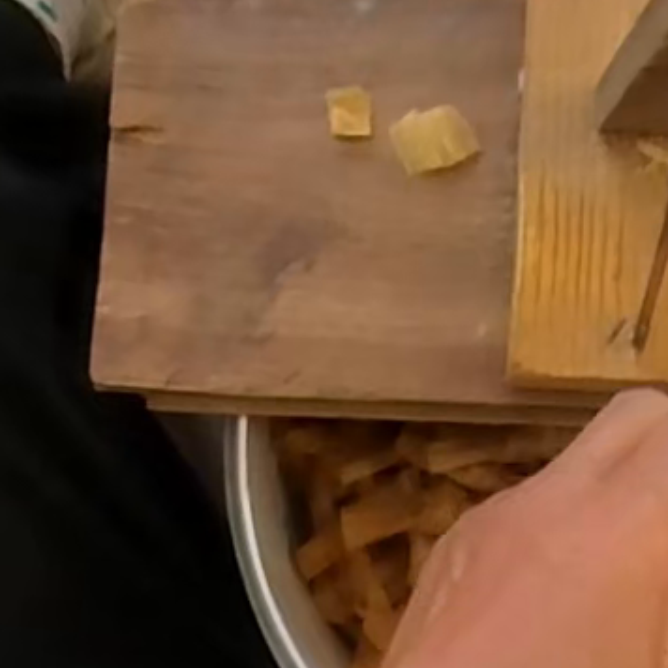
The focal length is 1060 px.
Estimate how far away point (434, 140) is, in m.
0.364
